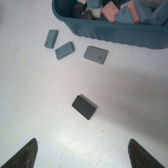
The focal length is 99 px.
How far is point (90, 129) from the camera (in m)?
0.191
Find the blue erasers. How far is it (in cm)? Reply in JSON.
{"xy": [64, 50], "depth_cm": 23.2}
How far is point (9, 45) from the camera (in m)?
0.332
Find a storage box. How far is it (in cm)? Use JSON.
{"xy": [122, 35], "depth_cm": 15.8}
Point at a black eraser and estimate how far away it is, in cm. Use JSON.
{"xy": [83, 107], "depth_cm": 19.4}
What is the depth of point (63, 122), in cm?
21.3
